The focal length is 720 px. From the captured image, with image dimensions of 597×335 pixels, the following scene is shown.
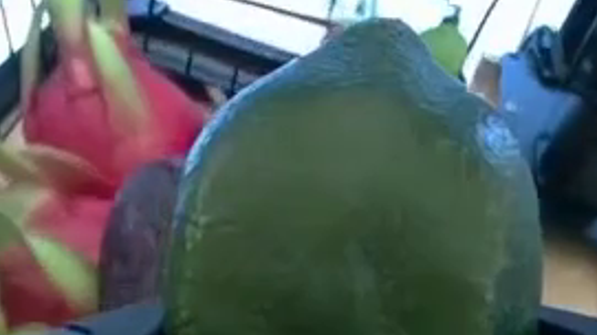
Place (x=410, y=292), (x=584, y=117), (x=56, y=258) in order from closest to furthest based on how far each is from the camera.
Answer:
(x=410, y=292)
(x=56, y=258)
(x=584, y=117)

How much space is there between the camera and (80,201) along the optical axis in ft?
0.891

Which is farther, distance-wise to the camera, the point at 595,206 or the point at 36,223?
the point at 595,206

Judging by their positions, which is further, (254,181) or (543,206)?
(543,206)

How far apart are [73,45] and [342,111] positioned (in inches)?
10.90

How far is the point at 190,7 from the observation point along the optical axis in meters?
0.586

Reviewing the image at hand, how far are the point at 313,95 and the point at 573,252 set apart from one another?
0.427 meters

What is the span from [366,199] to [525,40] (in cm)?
56.9

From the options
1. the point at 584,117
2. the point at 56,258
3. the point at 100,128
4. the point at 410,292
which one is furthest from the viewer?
the point at 584,117

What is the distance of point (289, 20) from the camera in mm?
613

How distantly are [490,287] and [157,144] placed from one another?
0.261 meters

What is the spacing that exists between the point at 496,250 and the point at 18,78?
0.437 metres

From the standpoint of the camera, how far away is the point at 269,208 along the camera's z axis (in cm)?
8.5

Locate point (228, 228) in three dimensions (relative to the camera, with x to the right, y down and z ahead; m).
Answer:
(-0.009, 0.007, 0.085)

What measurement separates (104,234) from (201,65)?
314 millimetres

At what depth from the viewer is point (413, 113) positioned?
0.087m

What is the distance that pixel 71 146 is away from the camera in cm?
32.3

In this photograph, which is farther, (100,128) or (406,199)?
(100,128)

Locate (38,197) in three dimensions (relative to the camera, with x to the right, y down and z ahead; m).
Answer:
(-0.091, 0.010, 0.247)

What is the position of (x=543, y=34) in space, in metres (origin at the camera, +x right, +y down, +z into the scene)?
(0.203, -0.110, 0.608)

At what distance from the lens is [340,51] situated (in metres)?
0.096

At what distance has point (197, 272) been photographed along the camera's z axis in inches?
3.39

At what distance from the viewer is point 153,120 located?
329 millimetres
